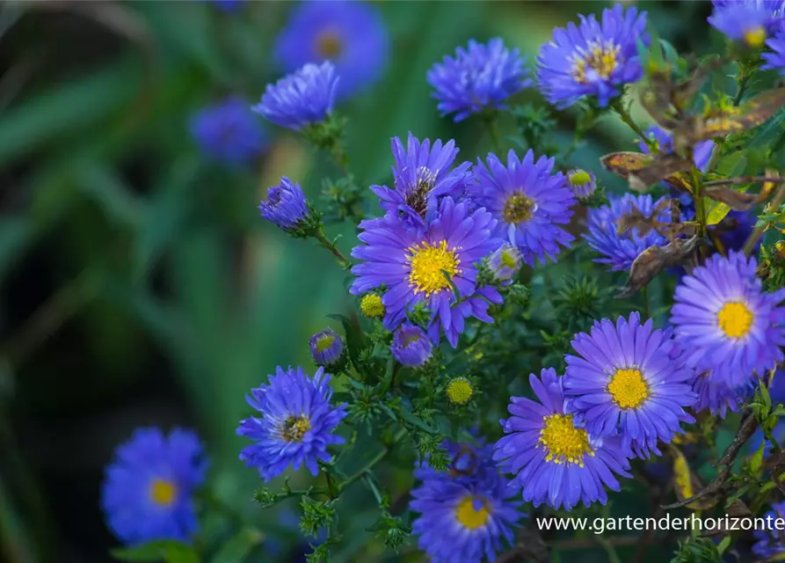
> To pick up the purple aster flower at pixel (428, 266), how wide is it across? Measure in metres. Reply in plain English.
About 0.033 m.
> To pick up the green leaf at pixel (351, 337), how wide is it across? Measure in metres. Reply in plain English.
About 0.004 m.
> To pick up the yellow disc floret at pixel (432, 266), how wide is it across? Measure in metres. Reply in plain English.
About 0.012 m.
